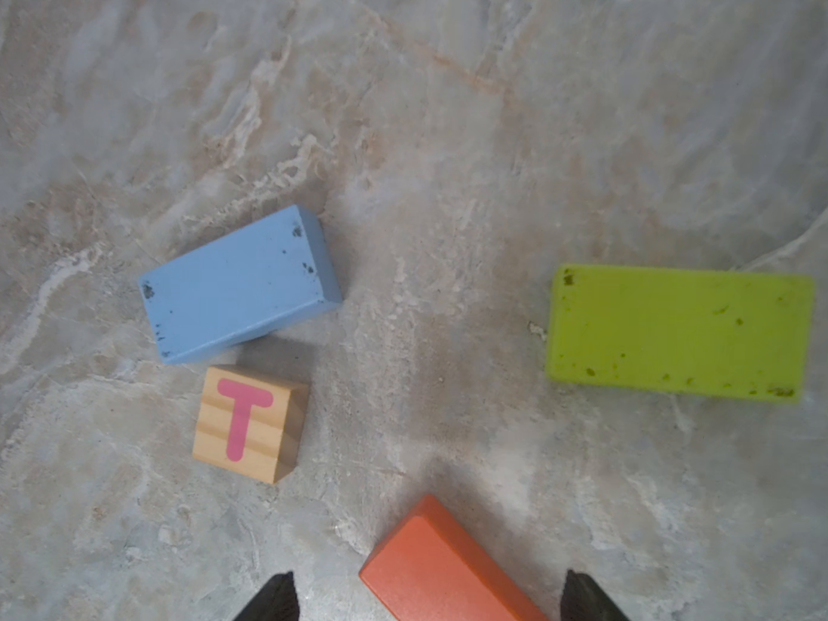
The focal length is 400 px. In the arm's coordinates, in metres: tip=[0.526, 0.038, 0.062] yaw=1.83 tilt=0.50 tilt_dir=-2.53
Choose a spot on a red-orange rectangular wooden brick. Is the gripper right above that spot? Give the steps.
Red-orange rectangular wooden brick: at (464, 603)
Going straight down, the gripper lands at: (438, 552)
Error right in the picture ≈ 0.009 m
Error up in the picture ≈ -0.014 m
Picture right, in the arm's axes = (cos(yaw), sin(yaw)) = (cos(1.83), sin(1.83)) = (-0.256, 0.967)
Picture up, in the arm's axes = (-sin(yaw), cos(yaw)) = (-0.967, -0.256)
Move = error right × picture right + error up × picture up = 0.009 × (-0.256, 0.967) + (-0.014) × (-0.967, -0.256) = (0.011, 0.012) m
Goal = tip + move = (0.526, 0.038) + (0.011, 0.012) = (0.537, 0.050) m
Distance to move = √(0.011² + 0.012²) = 0.016 m
Lined up (within 0.02 m)? 0.016 < 0.02, so yes
